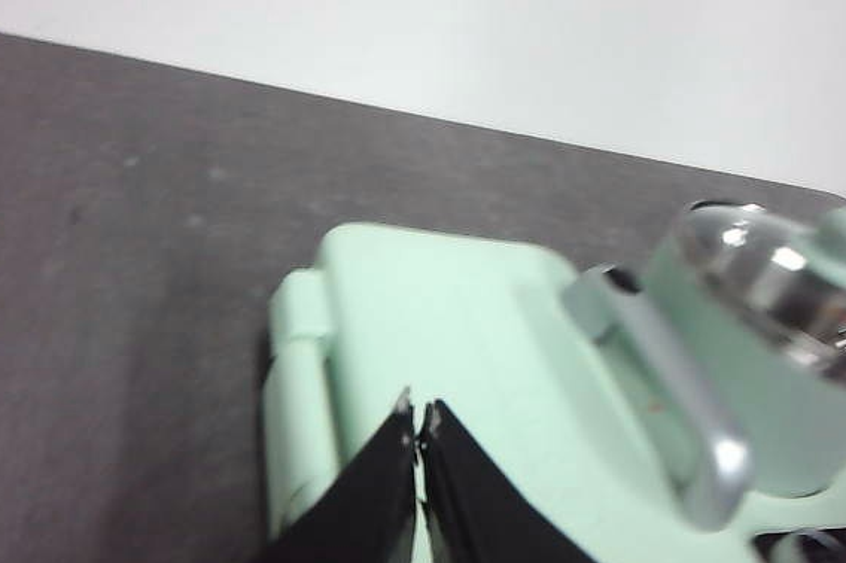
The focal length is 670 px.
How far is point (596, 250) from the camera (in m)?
0.651
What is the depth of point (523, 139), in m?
0.819
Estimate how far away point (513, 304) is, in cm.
37.3
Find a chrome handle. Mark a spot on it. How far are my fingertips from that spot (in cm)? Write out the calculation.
Where the fingertips would meet: at (426, 423), depth ≈ 12.3 cm
Chrome handle: at (699, 440), depth ≈ 28.4 cm
Forward = object depth − fingertip depth = 28.4 − 12.3 = 16.1 cm
Right of the fingertips ≈ 11.5 cm
Down from the fingertips ≈ 4.5 cm
Distance = √(forward² + right² + down²) = √(16.1² + 11.5² + 4.5²) = 20.3 cm
